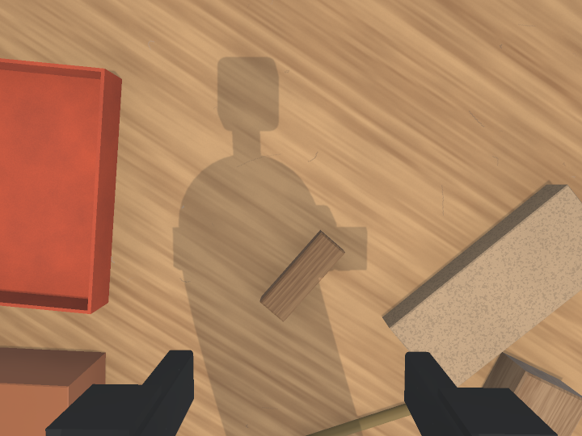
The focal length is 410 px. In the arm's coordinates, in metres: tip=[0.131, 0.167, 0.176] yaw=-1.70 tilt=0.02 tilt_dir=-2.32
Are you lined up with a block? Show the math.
Block: at (301, 275)
Going straight down, the gripper lands at: (295, 281)
Offset right in the image ≈ 0.005 m
Offset up in the image ≈ 0.004 m
Image right, in the arm's axes = (cos(yaw), sin(yaw)) = (cos(-1.70), sin(-1.70)) = (-0.129, -0.992)
Image up, in the arm's axes = (-sin(yaw), cos(yaw)) = (0.992, -0.129)
Move = offset right × image right + offset up × image up = 0.005 × (-0.129, -0.992) + 0.004 × (0.992, -0.129) = (0.003, -0.005) m
Goal = tip + move = (0.131, 0.167) + (0.003, -0.005) = (0.134, 0.162) m
Length of the move = √(0.003² + (-0.005)²) = 0.006 m
Lined up (within 0.02 m)? 0.006 < 0.02, so yes
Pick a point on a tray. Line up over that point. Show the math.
Tray: at (56, 184)
Going straight down, the gripper lands at: (295, 281)
Offset right in the image ≈ -0.167 m
Offset up in the image ≈ 0.066 m
Image right, in the arm's axes = (cos(yaw), sin(yaw)) = (cos(-1.70), sin(-1.70)) = (-0.129, -0.992)
Image up, in the arm's axes = (-sin(yaw), cos(yaw)) = (0.992, -0.129)
Move = offset right × image right + offset up × image up = -0.167 × (-0.129, -0.992) + 0.066 × (0.992, -0.129) = (0.087, 0.157) m
Goal = tip + move = (0.131, 0.167) + (0.087, 0.157) = (0.218, 0.324) m
Length of the move = √(0.087² + 0.157²) = 0.179 m
Lined up already (within 0.02 m)? 0.179 ≥ 0.02, so no
